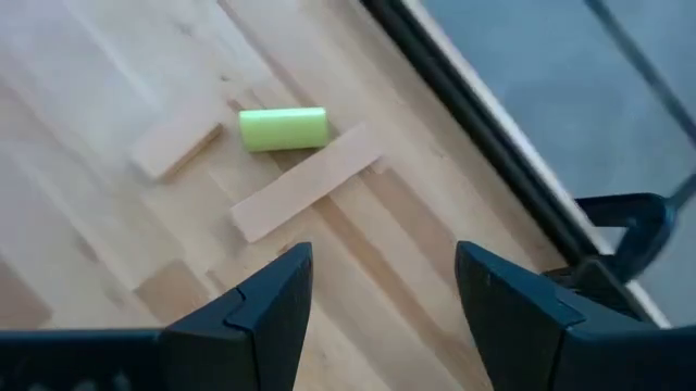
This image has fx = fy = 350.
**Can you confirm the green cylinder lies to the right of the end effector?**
no

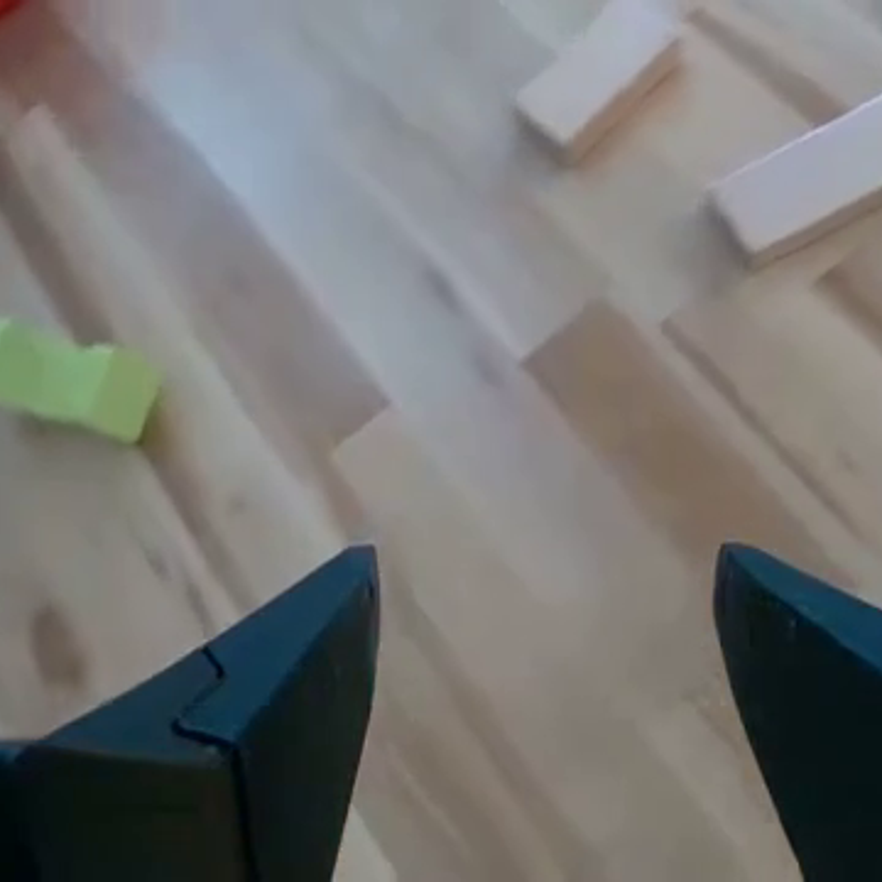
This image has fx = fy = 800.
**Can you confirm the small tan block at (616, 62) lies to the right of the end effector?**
yes

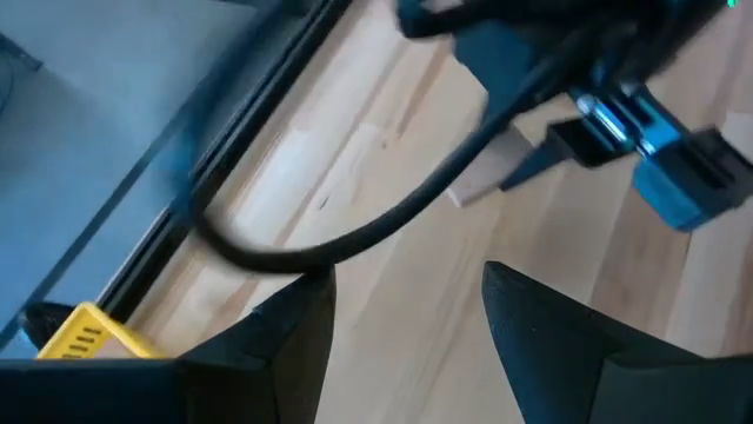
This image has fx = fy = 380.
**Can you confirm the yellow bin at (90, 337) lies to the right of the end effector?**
no

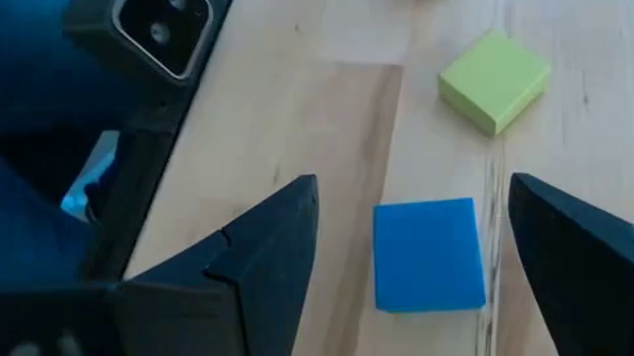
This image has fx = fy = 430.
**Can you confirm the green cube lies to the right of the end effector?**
yes

